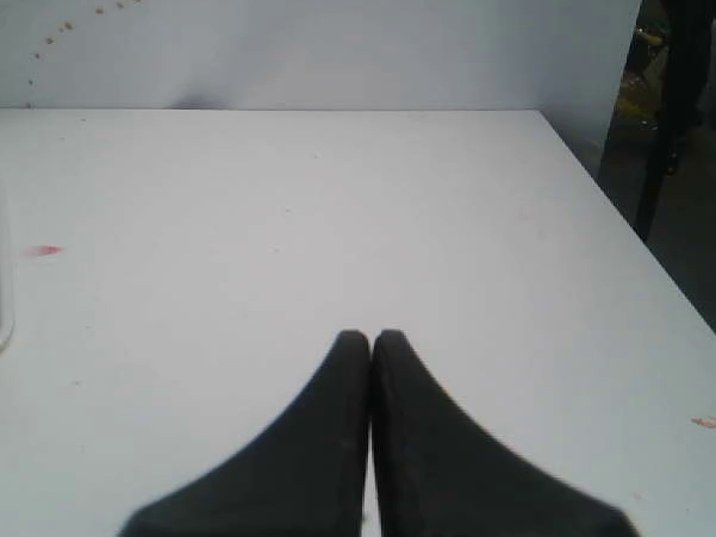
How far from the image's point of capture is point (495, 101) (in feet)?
2.303

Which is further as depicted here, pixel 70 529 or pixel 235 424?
pixel 235 424

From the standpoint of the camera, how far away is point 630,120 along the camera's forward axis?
238.9cm

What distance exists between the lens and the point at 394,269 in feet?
1.461

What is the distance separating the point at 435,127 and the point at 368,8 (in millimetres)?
148

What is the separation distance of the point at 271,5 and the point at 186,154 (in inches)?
7.36

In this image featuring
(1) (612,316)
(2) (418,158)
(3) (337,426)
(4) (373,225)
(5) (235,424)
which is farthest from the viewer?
(2) (418,158)

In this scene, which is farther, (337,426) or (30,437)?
(30,437)

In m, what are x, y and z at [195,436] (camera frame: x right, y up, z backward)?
(-0.087, -0.090, -0.323)

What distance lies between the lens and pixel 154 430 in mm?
325

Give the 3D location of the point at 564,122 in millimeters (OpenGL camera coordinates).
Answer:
(253, 180, -716)

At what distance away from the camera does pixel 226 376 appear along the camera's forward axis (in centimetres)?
35.7

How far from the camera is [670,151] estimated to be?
0.728m

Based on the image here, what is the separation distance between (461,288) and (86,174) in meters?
0.372

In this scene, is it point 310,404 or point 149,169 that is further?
point 149,169

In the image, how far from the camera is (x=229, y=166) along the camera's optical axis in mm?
580

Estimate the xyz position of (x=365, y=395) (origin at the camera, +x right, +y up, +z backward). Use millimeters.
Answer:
(1, -21, -96)

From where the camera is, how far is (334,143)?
0.628 metres

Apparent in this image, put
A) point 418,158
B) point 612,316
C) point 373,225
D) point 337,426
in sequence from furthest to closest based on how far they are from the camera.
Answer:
point 418,158 > point 373,225 > point 612,316 > point 337,426

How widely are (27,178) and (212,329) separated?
29.5 cm

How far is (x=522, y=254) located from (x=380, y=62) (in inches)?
12.62

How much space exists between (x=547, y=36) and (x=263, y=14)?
12.42 inches

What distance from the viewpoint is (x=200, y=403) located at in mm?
341
